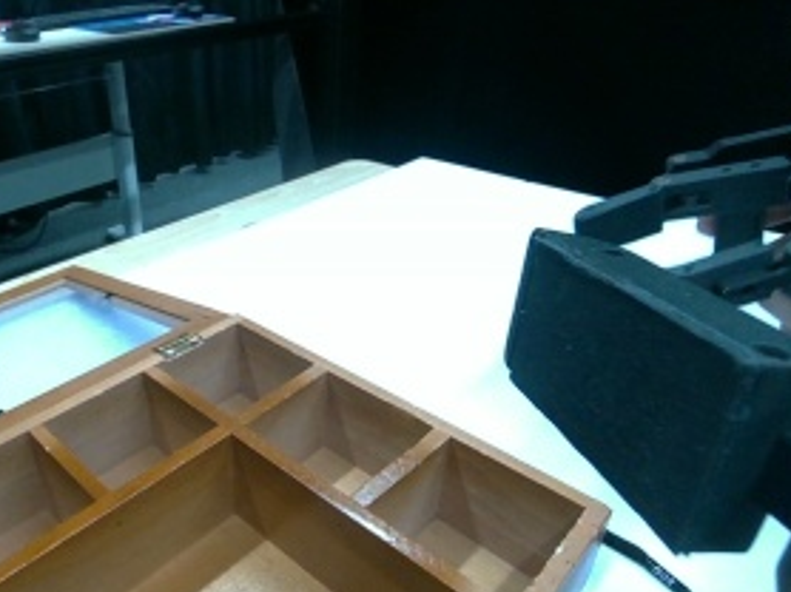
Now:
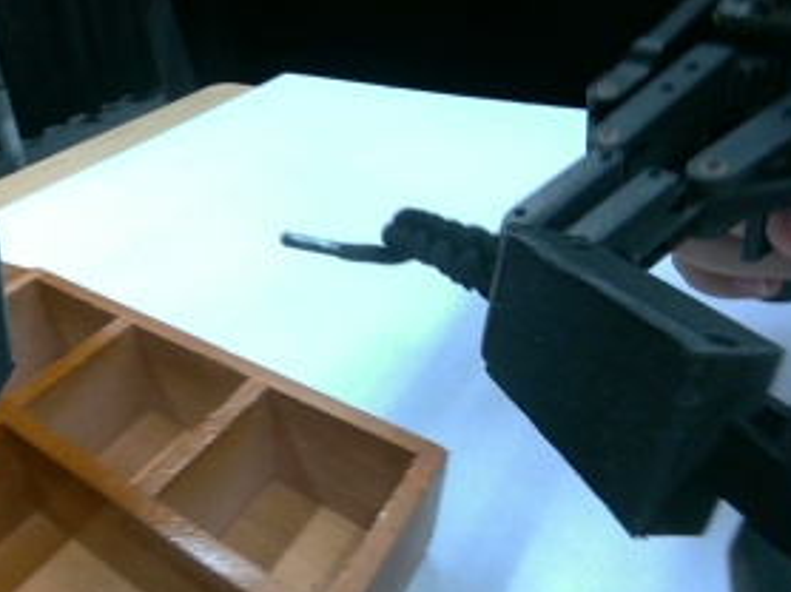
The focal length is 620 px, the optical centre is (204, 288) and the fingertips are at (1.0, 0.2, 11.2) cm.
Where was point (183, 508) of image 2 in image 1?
[385, 519]
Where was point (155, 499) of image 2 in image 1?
[365, 508]
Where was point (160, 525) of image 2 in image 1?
[372, 525]
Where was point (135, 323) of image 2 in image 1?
[329, 370]
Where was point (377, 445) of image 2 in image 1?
[546, 497]
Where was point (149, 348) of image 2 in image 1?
[338, 393]
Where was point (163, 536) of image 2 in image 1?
[374, 534]
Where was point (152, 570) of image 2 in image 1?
[347, 568]
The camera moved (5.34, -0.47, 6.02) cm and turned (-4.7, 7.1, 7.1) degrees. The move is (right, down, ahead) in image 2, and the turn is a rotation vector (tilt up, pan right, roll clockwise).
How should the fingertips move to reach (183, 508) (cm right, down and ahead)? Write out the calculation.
Match in image 1: (385, 519)
Lens distortion: small
Without the rotation = (385, 519) rotated by (4.7, -7.1, -7.1) degrees = (323, 439)
Disparity in x = 323 - 183 = 140 px
Pixels from centre = 323 - 204 = 119 px
Depth = (focal length × move right - pixels from centre × move ahead) / disparity = (620 × 5.34 - 119 × 6.02) / 140 = (3310.8 - 716.38) / 140 = 2594.42 / 140 = 18.5 cm
Right of the camera = (x - centre x) × depth / focal length = (183 - 204) × 18.5 / 620 = -0.6 cm
Down from the camera = (y - centre y) × depth / focal length = (508 - 288) × 18.5 / 620 = 6.6 cm
Offset = (right, down, depth) - fingertips = (-0.6, 6.6, 18.5) - (1.0, 0.2, 11.2) = (-1.6, 6.4, 7.3) cm
Between the fingers? no
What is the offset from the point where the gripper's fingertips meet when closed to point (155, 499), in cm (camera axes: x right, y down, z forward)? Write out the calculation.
Match in image 1: (365, 508)
Lens distortion: small
Without the rotation = (365, 508) rotated by (4.7, -7.1, -7.1) degrees = (304, 432)
Disparity in x = 304 - 155 = 149 px
Pixels from centre = 304 - 204 = 100 px
Depth = (focal length × move right - pixels from centre × move ahead) / disparity = (620 × 5.34 - 100 × 6.02) / 149 = (3310.8 - 602) / 149 = 2708.8 / 149 = 18.2 cm
Right of the camera = (x - centre x) × depth / focal length = (155 - 204) × 18.2 / 620 = -1.4 cm
Down from the camera = (y - centre y) × depth / focal length = (499 - 288) × 18.2 / 620 = 6.2 cm
Offset = (right, down, depth) - fingertips = (-1.4, 6.2, 18.2) - (1.0, 0.2, 11.2) = (-2.4, 6.0, 7.0) cm
Between the fingers? no
